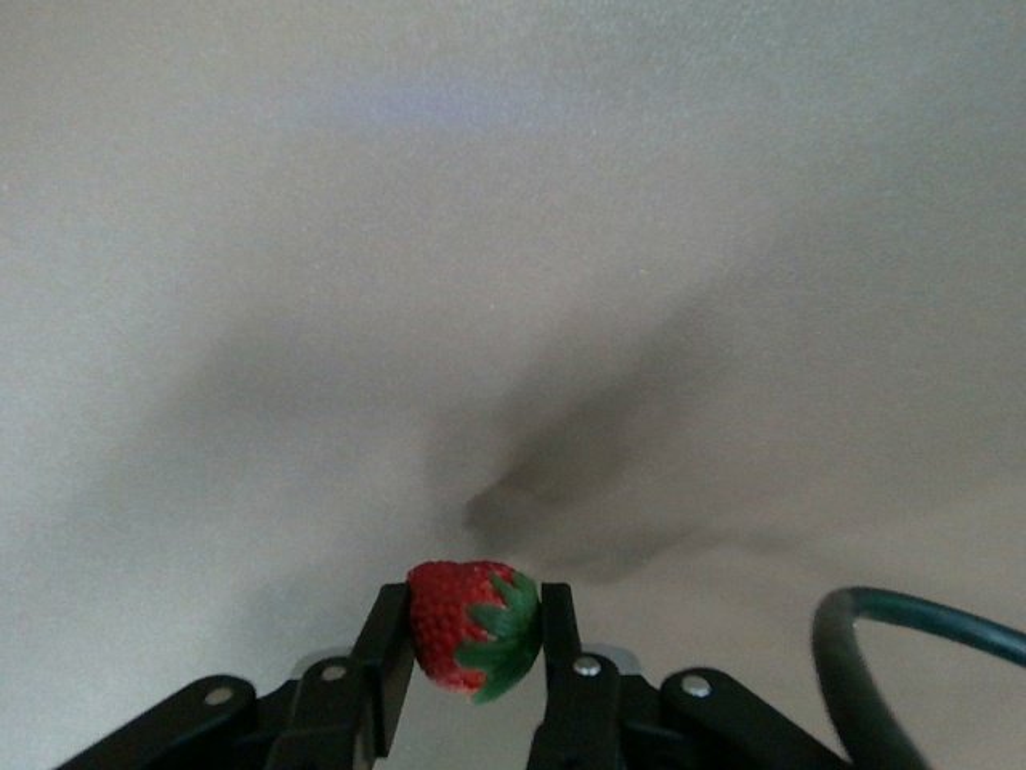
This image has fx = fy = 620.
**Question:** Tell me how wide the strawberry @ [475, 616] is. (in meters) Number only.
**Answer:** 0.029

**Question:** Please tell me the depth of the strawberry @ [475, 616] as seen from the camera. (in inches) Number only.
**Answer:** 5.4

